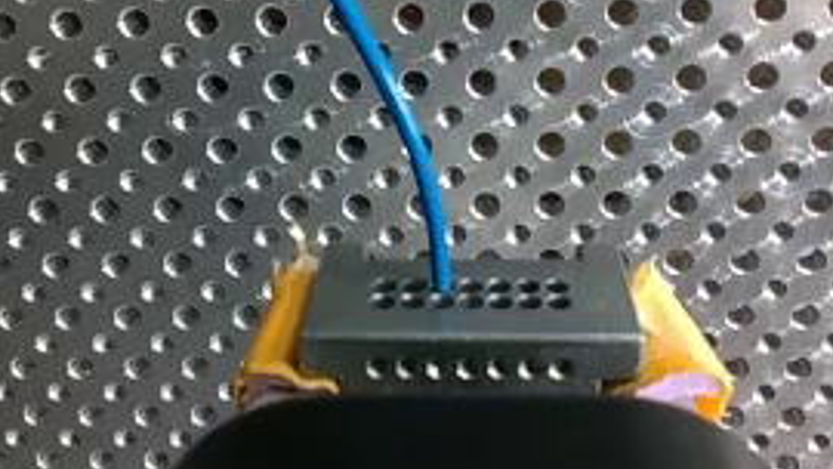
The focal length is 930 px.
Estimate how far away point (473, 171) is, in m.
0.284
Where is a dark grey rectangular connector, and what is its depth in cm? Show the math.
Position in the image: (532, 328)
Edge pixels: (306, 319), (637, 319)
Apparent span = 637 - 306 = 331 px
Physical span ≈ 4.3 cm
Depth = focal length * physical span / apparent span = 930 * 4.3 / 331 = 12.1 cm
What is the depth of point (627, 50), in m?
0.266
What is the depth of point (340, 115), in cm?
27.8
